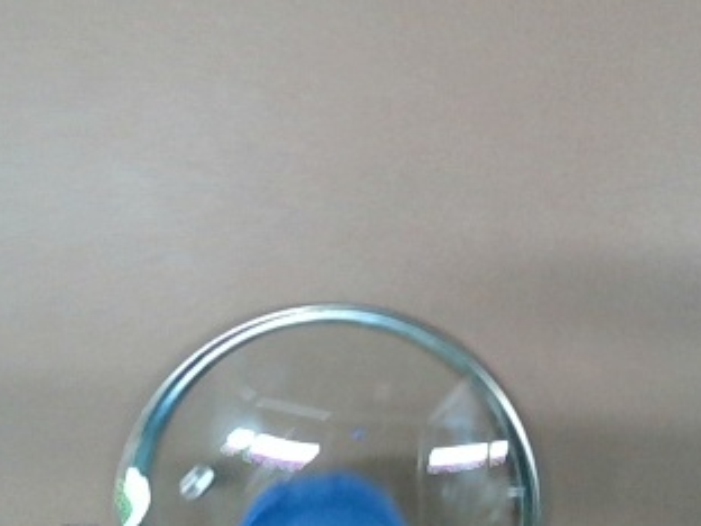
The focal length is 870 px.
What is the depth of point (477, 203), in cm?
35.7
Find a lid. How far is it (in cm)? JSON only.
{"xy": [326, 502], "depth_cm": 30.9}
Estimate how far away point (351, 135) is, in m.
0.356
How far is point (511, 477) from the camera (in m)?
0.358
